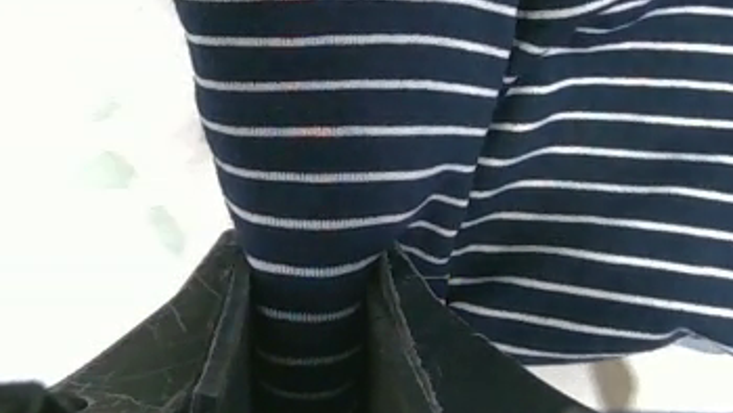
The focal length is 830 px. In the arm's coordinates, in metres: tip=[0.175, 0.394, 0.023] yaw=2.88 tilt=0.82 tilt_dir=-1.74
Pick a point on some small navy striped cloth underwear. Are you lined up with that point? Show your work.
Small navy striped cloth underwear: at (597, 53)
Going straight down, the gripper lands at: (310, 250)
Offset right in the picture ≈ 0.050 m
Offset up in the picture ≈ 0.035 m
Picture right, in the arm's axes = (cos(yaw), sin(yaw)) = (cos(2.88), sin(2.88)) = (-0.966, 0.259)
Picture up, in the arm's axes = (-sin(yaw), cos(yaw)) = (-0.259, -0.966)
Move = offset right * picture right + offset up * picture up = 0.050 * (-0.966, 0.259) + 0.035 * (-0.259, -0.966) = (-0.057, -0.021) m
Target = tip + move = (0.175, 0.394) + (-0.057, -0.021) = (0.118, 0.373) m
Distance to move = sqrt((-0.057)^2 + (-0.021)^2) = 0.061 m
Lined up (within 0.02 m)? 0.061 >= 0.02, so no
